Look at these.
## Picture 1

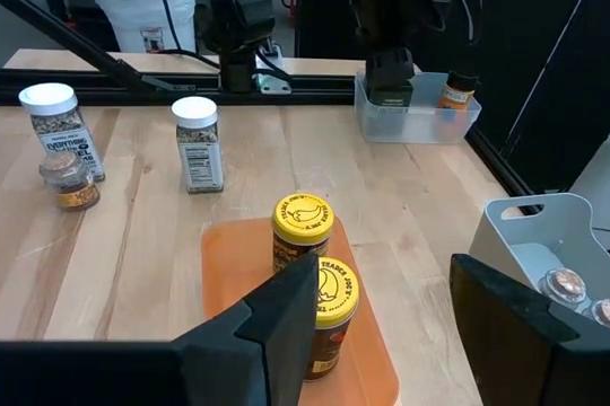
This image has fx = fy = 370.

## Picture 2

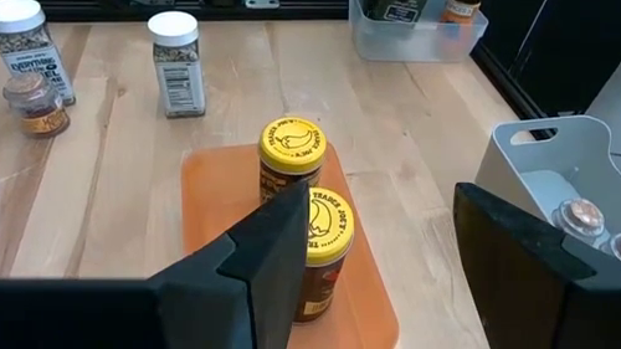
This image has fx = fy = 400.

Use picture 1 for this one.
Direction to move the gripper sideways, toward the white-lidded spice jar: left.
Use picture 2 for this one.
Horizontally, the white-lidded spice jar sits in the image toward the left.
